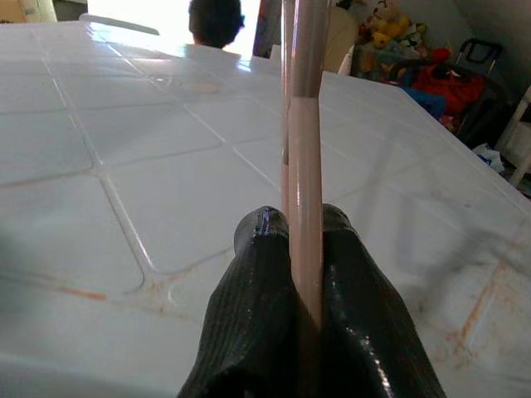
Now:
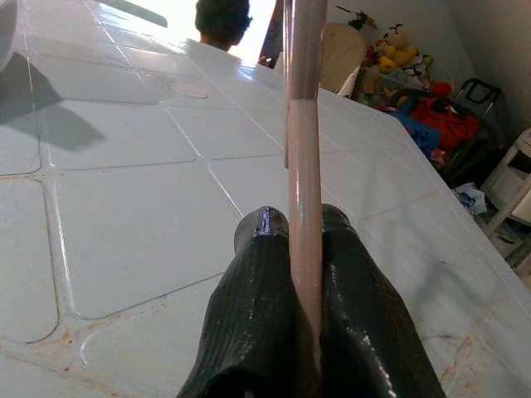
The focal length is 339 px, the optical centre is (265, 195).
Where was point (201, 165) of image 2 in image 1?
[227, 148]
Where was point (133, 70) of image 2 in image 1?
[146, 77]
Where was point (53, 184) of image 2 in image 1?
[107, 177]
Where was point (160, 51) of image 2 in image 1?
[164, 58]
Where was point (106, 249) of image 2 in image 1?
[166, 222]
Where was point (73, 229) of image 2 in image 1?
[134, 209]
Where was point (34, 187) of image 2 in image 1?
[93, 181]
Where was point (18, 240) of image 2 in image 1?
[93, 221]
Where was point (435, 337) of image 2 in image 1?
[469, 265]
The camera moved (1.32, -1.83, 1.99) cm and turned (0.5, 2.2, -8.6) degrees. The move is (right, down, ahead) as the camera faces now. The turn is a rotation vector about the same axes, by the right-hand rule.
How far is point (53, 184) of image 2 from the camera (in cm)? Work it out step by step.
In image 1: (107, 177)
Lens distortion: small
Without the rotation = (107, 177) rotated by (-0.5, -2.2, 8.6) degrees = (95, 155)
Parallax in x = 95 − 53 = 42 px
Pixels from centre = 95 − 265 = -170 px
Depth = (focal length × move right − pixels from centre × move ahead) / parallax = (339 × 1.32 − (-170) × 1.99) / 42 = (447.48 − (-338.3)) / 42 = 785.78 / 42 = 18.7 cm
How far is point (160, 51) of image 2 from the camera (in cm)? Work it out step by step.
In image 1: (164, 58)
Lens distortion: small
Without the rotation = (164, 58) rotated by (-0.5, -2.2, 8.6) degrees = (172, 45)
Parallax in x = 172 − 160 = 12 px
Pixels from centre = 172 − 265 = -93 px
Depth = (focal length × move right − pixels from centre × move ahead) / parallax = (339 × 1.32 − (-93) × 1.99) / 12 = (447.48 − (-185.07)) / 12 = 632.55 / 12 = 52.7 cm
